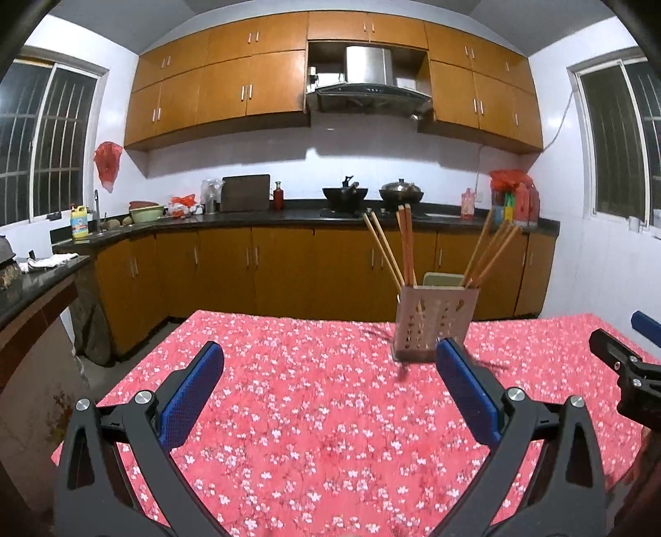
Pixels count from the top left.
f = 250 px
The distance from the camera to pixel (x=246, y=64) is four feet.
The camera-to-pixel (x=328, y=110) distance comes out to six feet.
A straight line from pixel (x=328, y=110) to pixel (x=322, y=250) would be four feet long.
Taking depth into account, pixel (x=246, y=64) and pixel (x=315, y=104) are two feet apart.
